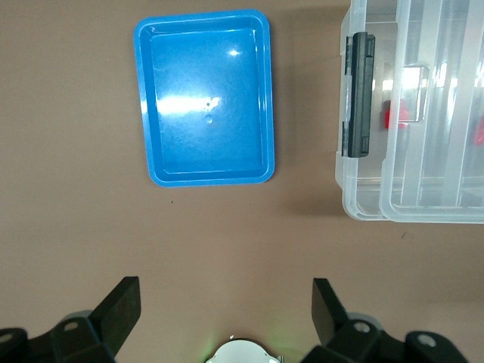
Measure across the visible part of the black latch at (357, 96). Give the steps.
Actual size: about 17.7 cm
Edge pixels: (354, 157), (361, 31)
Size in the image = sqrt((361 - 354)^2 + (157 - 31)^2) = 126 px
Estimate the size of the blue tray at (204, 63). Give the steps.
Actual size: about 32.6 cm
Edge pixels: (200, 15), (212, 184)
Size in the image = sqrt((212 - 200)^2 + (184 - 15)^2) = 169 px
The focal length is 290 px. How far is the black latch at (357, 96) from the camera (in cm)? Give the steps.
Distance from the camera = focal length * actual size / size in the image = 290 * 17.7 / 126 = 40.7 cm
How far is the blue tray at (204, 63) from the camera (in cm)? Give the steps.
Distance from the camera = focal length * actual size / size in the image = 290 * 32.6 / 169 = 55.9 cm
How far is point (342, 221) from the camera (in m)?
0.645
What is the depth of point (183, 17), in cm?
54.7
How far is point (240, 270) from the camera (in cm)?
67.9
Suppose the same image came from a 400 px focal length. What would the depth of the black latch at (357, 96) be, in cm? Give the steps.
Distance from the camera = focal length * actual size / size in the image = 400 * 17.7 / 126 = 56.2 cm
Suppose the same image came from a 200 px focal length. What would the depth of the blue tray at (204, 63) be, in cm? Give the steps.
Distance from the camera = focal length * actual size / size in the image = 200 * 32.6 / 169 = 38.6 cm
